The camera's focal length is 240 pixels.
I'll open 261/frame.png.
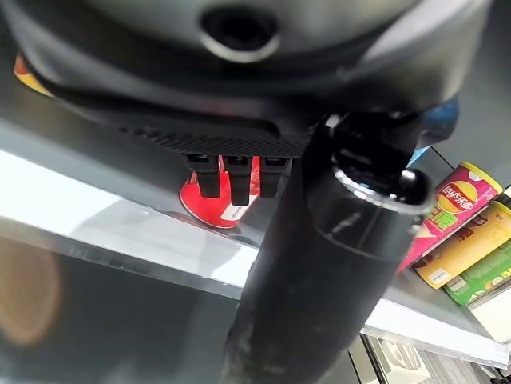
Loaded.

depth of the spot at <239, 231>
Roughly 220mm.
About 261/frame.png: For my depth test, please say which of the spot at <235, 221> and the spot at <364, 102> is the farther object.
The spot at <235, 221>.
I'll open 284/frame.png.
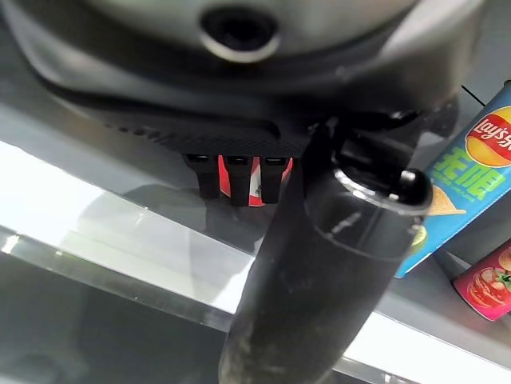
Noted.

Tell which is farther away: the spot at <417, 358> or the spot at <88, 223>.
The spot at <417, 358>.
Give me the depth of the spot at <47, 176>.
Roughly 106mm.
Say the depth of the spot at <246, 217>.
Roughly 169mm.
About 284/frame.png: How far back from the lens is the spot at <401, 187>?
Roughly 53mm.
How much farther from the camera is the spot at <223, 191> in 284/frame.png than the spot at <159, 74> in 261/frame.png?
122mm.
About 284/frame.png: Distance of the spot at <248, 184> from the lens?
Roughly 145mm.
